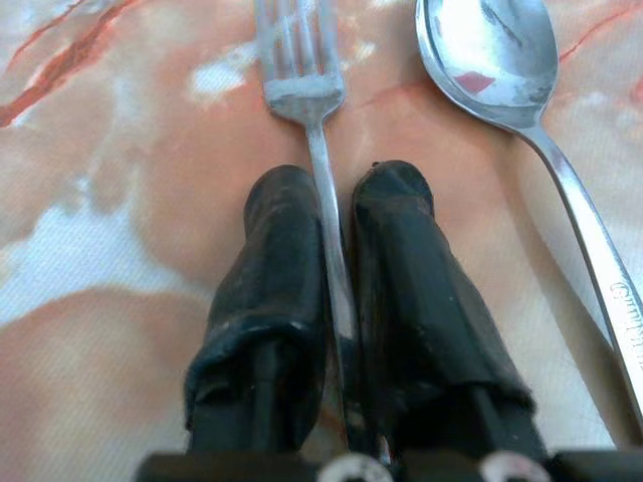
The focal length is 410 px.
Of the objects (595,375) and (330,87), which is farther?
(330,87)

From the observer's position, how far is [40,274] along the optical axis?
0.10 m

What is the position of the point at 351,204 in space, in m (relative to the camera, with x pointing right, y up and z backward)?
(0.008, 0.009, -0.103)

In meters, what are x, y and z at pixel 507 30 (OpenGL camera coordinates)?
(0.054, 0.060, -0.117)

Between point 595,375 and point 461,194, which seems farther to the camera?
point 461,194

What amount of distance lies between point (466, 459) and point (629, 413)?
0.127ft

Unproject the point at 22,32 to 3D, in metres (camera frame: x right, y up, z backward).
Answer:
(-0.092, 0.064, -0.127)

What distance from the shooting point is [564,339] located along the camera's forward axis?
0.286 ft

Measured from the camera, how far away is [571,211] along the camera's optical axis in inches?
3.68

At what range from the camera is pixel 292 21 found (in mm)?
123

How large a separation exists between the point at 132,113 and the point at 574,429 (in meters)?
0.13

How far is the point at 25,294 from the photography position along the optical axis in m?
0.09

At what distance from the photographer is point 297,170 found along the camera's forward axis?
0.313 ft

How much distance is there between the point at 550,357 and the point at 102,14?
16.0 cm

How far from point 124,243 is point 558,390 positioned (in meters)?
0.10

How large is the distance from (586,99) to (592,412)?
8.6 cm

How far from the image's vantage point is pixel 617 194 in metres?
0.10

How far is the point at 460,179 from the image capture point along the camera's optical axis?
107 mm

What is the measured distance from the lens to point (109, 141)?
4.44 inches

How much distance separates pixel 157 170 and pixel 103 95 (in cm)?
3.2

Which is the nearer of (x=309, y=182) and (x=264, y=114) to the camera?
(x=309, y=182)
